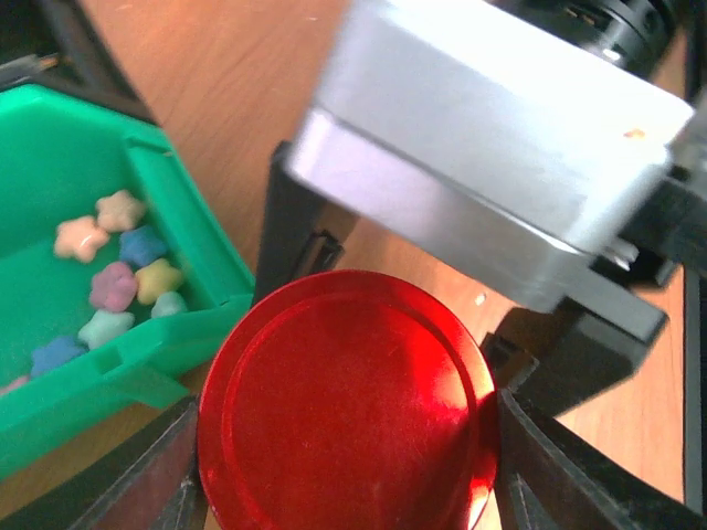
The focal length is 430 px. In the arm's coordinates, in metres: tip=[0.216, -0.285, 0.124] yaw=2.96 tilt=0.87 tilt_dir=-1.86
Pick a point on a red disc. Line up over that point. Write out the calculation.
Red disc: at (347, 409)
Where the gripper would land: (352, 422)
Gap right in the image ~ -0.001 m
Gap up in the image ~ 0.002 m
Image right, in the arm's axes = (cos(yaw), sin(yaw)) = (cos(2.96), sin(2.96)) = (-0.984, 0.181)
Image up, in the arm's axes = (-sin(yaw), cos(yaw)) = (-0.181, -0.984)
Move = gap right * image right + gap up * image up = -0.001 * (-0.984, 0.181) + 0.002 * (-0.181, -0.984) = (0.001, -0.002) m
Target = tip + move = (0.216, -0.285) + (0.001, -0.002) = (0.217, -0.287) m
Length of the move = sqrt(0.001**2 + (-0.002)**2) = 0.002 m
Already lined up (within 0.02 m)? 0.002 < 0.02, so yes
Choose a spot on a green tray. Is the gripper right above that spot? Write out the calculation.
Green tray: at (70, 151)
Where the gripper would land: (352, 422)
Gap right in the image ~ -0.116 m
Gap up in the image ~ 0.115 m
Image right, in the arm's axes = (cos(yaw), sin(yaw)) = (cos(2.96), sin(2.96)) = (-0.984, 0.181)
Image up, in the arm's axes = (-sin(yaw), cos(yaw)) = (-0.181, -0.984)
Move = gap right * image right + gap up * image up = -0.116 * (-0.984, 0.181) + 0.115 * (-0.181, -0.984) = (0.093, -0.134) m
Target = tip + move = (0.216, -0.285) + (0.093, -0.134) = (0.309, -0.419) m
Length of the move = sqrt(0.093**2 + (-0.134)**2) = 0.163 m
Lined up (within 0.02 m)? 0.163 >= 0.02, so no
